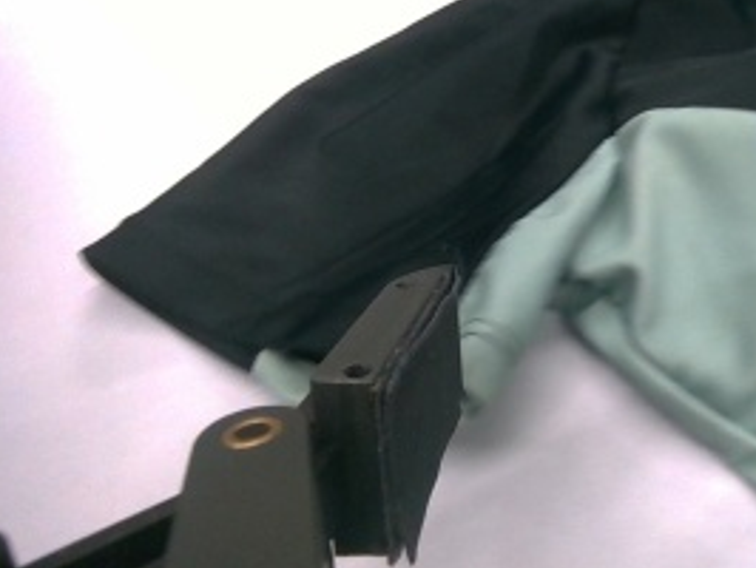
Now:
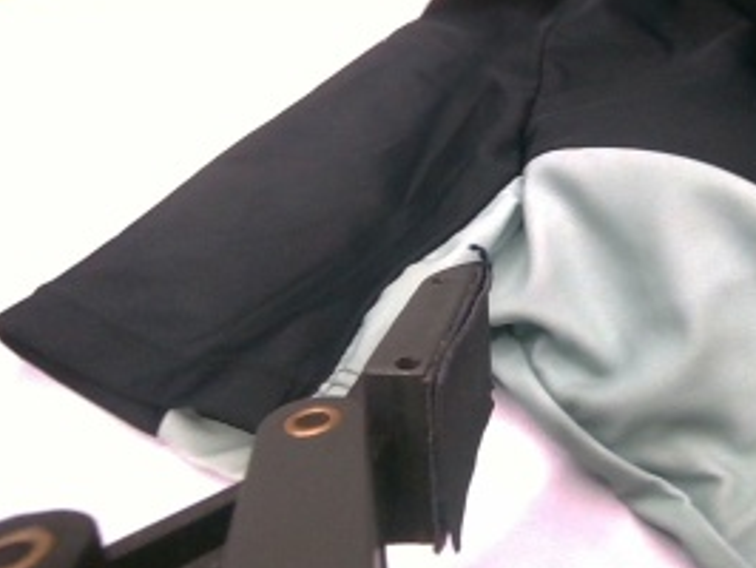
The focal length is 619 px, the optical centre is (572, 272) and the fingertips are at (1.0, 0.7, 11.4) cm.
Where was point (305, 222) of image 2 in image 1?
[391, 172]
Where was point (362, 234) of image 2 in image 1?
[450, 188]
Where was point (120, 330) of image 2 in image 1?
[209, 271]
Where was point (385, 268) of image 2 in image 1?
[486, 222]
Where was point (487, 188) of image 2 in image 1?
[581, 147]
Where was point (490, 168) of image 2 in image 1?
[582, 128]
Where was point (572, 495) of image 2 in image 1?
[680, 459]
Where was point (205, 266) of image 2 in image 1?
[290, 210]
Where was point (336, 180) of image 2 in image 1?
[421, 131]
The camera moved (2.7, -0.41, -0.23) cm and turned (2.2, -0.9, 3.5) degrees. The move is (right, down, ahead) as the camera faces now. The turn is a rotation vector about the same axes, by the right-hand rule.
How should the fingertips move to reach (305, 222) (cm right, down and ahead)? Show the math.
Same point in image 1: (391, 172)
Lens distortion: small
With the camera's turn undone = (391, 172) rotated by (-2.2, 0.9, -3.5) degrees = (397, 207)
Shift in x = 397 − 305 = 92 px
Pixels from centre = 397 − 572 = -175 px
Depth = (focal length × move right − pixels from centre × move ahead) / shift = (619 × 2.7 − (-175) × (-0.23)) / 92 = (1671.3 − 40.25) / 92 = 1631.05 / 92 = 17.7 cm
Right of the camera = (x − centre x) × depth / focal length = (305 − 572) × 17.7 / 619 = -7.6 cm
Down from the camera = (y − centre y) × depth / focal length = (222 − 272) × 17.7 / 619 = -1.4 cm
Offset = (right, down, depth) − fingertips = (-7.6, -1.4, 17.7) − (1.0, 0.7, 11.4) = (-8.6, -2.1, 6.3) cm
Would closing now pinch that exact spot? no
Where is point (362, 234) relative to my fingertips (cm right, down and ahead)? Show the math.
Same point in image 1: (450, 188)
Lens distortion: small
With the camera's turn undone = (450, 188) rotated by (-2.2, 0.9, -3.5) degrees = (456, 220)
Shift in x = 456 − 362 = 94 px
Pixels from centre = 456 − 572 = -116 px
Depth = (focal length × move right − pixels from centre × move ahead) / shift = (619 × 2.7 − (-116) × (-0.23)) / 94 = (1671.3 − 26.68) / 94 = 1644.62 / 94 = 17.5 cm
Right of the camera = (x − centre x) × depth / focal length = (362 − 572) × 17.5 / 619 = -5.9 cm
Down from the camera = (y − centre y) × depth / focal length = (234 − 272) × 17.5 / 619 = -1.1 cm
Offset = (right, down, depth) − fingertips = (-5.9, -1.1, 17.5) − (1.0, 0.7, 11.4) = (-6.9, -1.8, 6.1) cm
Would closing now pinch that exact spot? no
